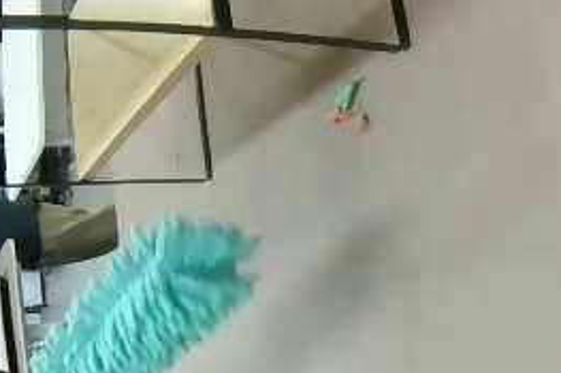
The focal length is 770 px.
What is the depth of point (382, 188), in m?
0.619
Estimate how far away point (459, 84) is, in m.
0.527
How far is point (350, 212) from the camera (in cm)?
66.2
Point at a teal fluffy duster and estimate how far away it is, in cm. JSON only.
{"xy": [169, 293], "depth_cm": 55.4}
